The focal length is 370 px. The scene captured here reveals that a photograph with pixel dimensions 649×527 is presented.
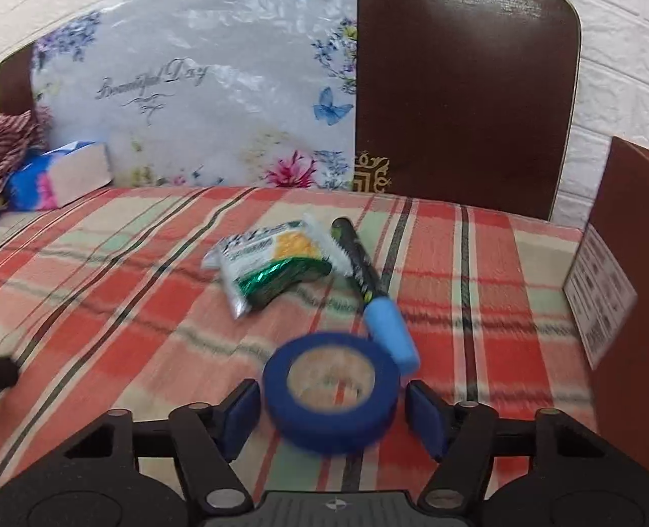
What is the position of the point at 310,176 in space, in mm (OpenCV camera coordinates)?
(-14, -89, 373)

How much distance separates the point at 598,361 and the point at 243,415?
163 millimetres

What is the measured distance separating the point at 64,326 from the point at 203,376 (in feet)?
0.351

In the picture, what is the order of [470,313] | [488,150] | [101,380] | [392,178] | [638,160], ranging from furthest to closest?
[392,178], [488,150], [470,313], [101,380], [638,160]

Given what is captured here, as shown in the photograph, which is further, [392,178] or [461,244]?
[392,178]

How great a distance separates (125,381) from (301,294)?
0.108 meters

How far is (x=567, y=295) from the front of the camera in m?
0.194

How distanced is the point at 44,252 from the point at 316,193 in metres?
0.259

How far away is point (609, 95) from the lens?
0.878ft

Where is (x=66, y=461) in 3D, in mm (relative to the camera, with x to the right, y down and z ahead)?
(-54, 39, 54)

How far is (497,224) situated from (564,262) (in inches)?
2.62

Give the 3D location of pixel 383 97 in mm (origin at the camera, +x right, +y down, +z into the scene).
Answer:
(53, -154, 319)

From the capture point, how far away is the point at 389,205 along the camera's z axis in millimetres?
315

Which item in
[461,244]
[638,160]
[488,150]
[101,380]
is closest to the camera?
[638,160]

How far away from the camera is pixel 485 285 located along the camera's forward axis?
218 mm

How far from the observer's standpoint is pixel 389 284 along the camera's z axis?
222mm

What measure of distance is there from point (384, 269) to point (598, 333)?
0.135 meters

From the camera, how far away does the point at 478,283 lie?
0.219 metres

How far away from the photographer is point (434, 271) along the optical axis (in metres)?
0.232

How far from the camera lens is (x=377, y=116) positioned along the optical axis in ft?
1.077

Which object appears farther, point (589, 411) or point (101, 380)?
point (101, 380)

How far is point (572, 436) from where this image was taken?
67 millimetres
